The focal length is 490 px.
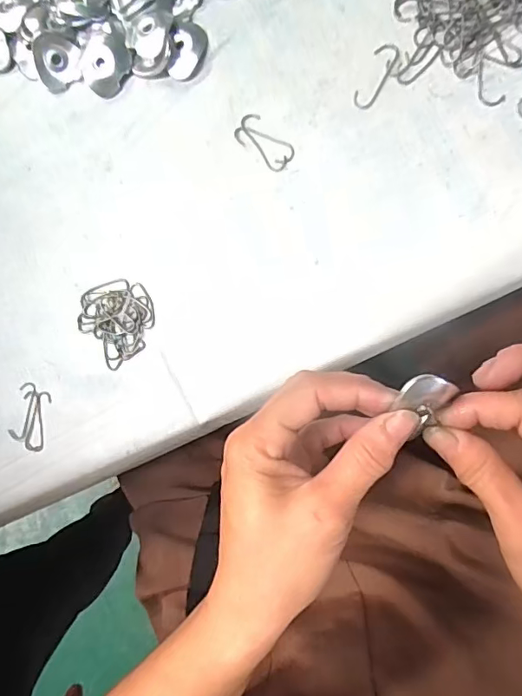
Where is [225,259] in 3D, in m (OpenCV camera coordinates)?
(-0.024, -0.060, 0.336)

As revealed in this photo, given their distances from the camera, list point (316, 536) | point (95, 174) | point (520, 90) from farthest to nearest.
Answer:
point (95, 174)
point (520, 90)
point (316, 536)

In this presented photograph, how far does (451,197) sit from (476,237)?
0.030 metres

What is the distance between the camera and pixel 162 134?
0.340 metres

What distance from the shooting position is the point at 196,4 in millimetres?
340

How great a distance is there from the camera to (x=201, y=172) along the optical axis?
1.104 feet

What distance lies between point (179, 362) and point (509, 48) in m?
0.289

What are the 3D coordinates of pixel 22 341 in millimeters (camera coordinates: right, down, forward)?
(-170, -5, 353)

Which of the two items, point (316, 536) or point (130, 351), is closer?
point (316, 536)

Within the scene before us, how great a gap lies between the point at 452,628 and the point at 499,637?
0.028m

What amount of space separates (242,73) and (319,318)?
0.173m

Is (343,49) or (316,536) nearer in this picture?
(316,536)

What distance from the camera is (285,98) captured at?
0.327 meters

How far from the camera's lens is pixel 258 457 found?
0.211 metres

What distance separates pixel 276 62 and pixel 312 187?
8.8 centimetres

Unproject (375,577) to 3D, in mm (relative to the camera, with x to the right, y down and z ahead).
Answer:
(81, 162, 348)

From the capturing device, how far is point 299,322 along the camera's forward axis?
1.067ft

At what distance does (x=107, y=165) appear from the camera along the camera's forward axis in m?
0.346

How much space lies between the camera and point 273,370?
1.076 ft

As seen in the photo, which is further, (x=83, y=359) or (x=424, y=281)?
(x=83, y=359)

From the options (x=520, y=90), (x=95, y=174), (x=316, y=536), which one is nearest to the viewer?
(x=316, y=536)

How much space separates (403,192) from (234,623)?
26.0 cm

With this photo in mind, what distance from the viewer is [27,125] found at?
1.167ft
